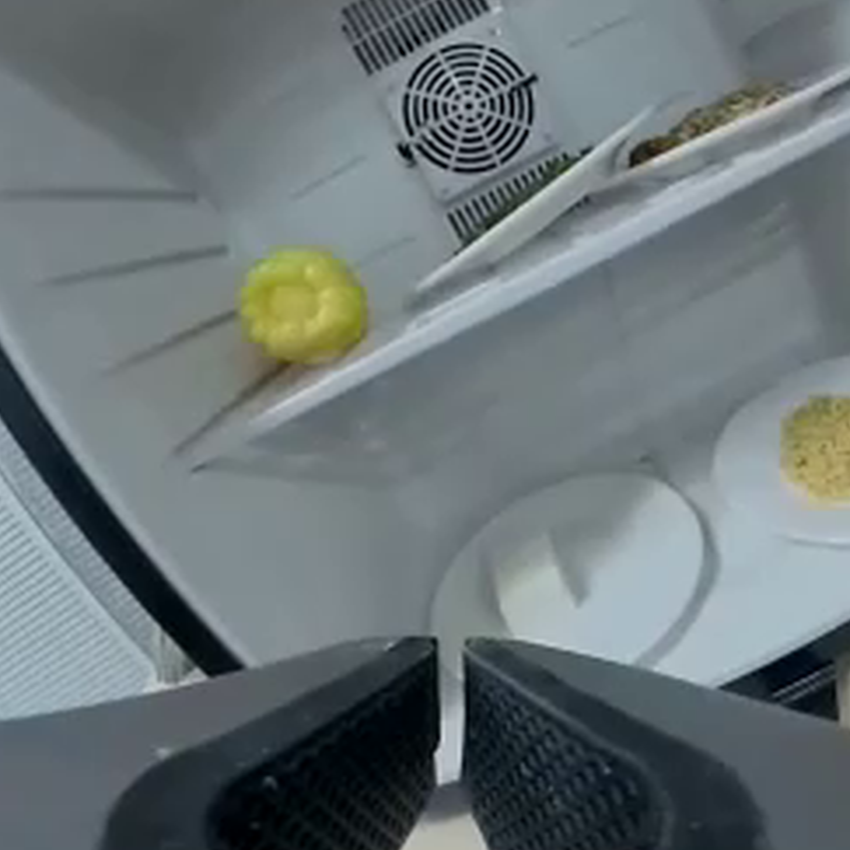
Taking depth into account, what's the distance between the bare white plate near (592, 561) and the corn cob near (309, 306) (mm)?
around 196 millimetres
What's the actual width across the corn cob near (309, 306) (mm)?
around 49 millimetres
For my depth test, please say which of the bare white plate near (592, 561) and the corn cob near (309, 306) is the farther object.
the bare white plate
